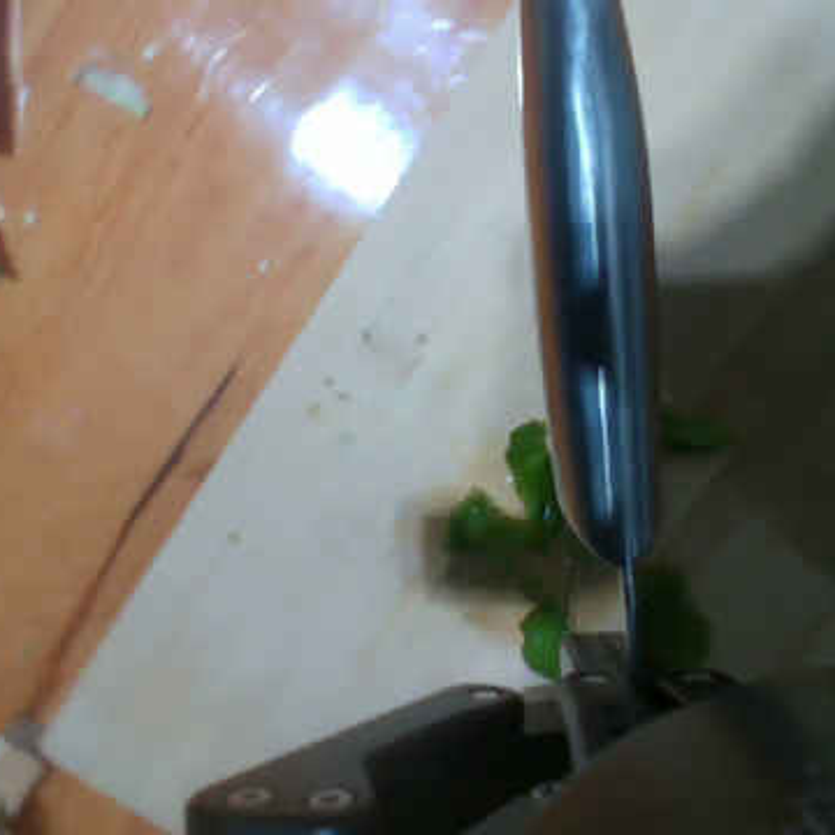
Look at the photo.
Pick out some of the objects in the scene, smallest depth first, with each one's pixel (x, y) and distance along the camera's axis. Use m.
1. green leafy vegetable piece: [529, 462], 0.315 m
2. green leafy vegetable piece: [683, 432], 0.318 m
3. green leafy vegetable piece: [673, 627], 0.323 m
4. green leafy vegetable piece: [478, 529], 0.326 m
5. green leafy vegetable piece: [543, 629], 0.331 m

